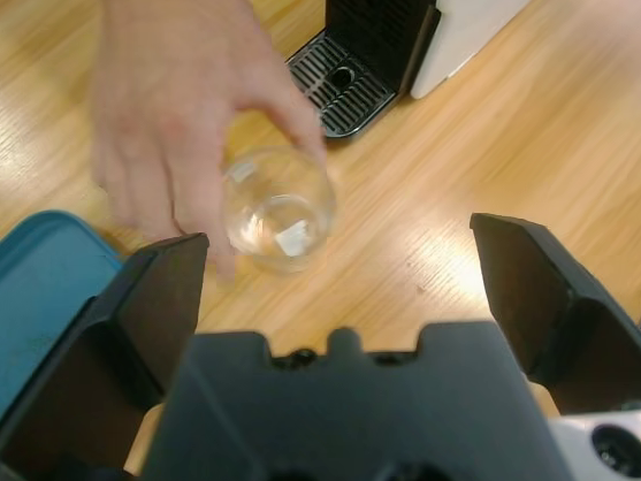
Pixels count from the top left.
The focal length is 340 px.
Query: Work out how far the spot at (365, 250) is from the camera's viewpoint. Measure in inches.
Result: Roughly 11.2 in.
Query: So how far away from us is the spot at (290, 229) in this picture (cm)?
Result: Roughly 28.3 cm.
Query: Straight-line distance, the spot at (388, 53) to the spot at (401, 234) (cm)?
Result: Roughly 13.9 cm.
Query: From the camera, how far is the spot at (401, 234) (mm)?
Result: Roughly 289 mm.
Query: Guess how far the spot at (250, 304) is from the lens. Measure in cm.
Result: Roughly 27.3 cm.
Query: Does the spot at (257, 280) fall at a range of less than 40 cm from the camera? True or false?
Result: True.
